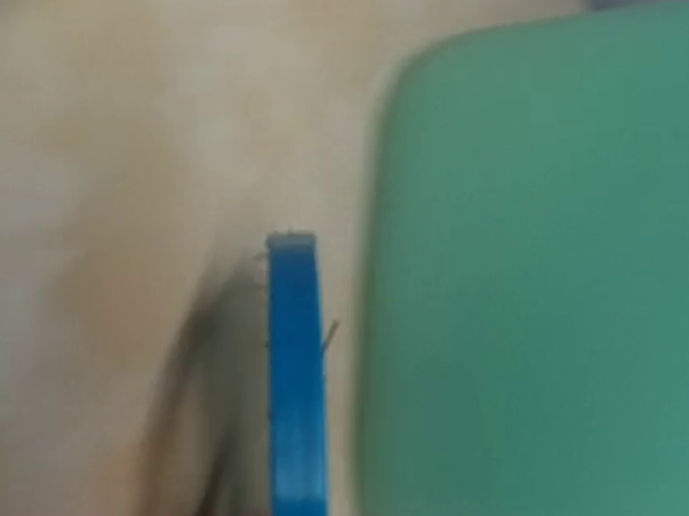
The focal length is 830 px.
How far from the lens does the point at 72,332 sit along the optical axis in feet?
0.492

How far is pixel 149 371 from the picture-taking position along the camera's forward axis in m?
0.168

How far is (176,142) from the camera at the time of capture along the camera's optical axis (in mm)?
176

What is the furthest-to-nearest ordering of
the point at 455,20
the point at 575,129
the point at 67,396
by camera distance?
1. the point at 455,20
2. the point at 575,129
3. the point at 67,396

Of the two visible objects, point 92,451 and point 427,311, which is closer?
point 92,451

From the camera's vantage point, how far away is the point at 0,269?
136 mm

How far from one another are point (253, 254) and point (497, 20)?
201mm

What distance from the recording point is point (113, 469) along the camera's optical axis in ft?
0.519

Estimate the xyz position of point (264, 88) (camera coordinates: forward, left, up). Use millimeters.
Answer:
(204, 20, 42)

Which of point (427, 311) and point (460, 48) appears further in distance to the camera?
point (460, 48)

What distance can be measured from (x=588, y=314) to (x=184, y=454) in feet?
0.329

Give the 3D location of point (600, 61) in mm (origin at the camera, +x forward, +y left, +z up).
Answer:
(210, -67, 51)

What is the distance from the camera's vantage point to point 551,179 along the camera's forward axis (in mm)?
207

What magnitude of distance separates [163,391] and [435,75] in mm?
123

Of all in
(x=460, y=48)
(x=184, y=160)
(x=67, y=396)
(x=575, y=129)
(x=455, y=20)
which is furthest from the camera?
(x=455, y=20)

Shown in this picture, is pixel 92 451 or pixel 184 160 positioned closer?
pixel 92 451

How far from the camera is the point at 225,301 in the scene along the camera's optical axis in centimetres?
19.0

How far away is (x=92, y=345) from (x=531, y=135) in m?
0.123

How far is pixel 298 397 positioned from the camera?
13.0cm

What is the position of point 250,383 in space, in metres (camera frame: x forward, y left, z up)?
(0.198, 0.023, -0.030)

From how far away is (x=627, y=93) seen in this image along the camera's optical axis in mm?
202

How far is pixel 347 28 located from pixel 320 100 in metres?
0.029

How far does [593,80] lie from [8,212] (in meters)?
0.146
